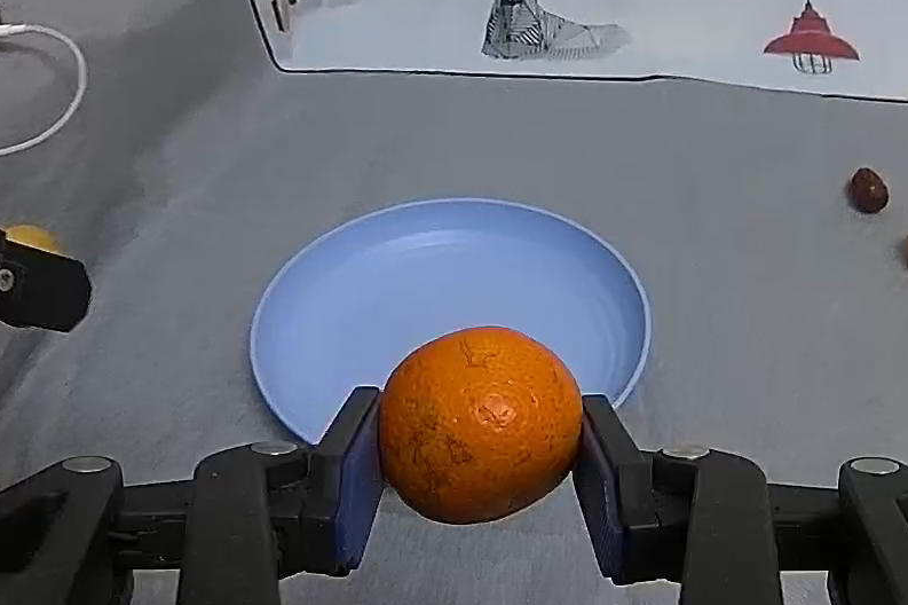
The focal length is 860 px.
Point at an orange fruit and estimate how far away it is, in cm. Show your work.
Location: (480, 413)
Opposite edges: (480, 328), (480, 521)
Size in the image = 521 - 328 = 193 px
Actual size ≈ 3.0 cm
Depth = focal length · actual size / size in the image = 860 · 3.0 / 193 = 13.4 cm
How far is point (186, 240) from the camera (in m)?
0.522
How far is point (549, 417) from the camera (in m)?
0.124
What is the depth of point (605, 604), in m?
0.311
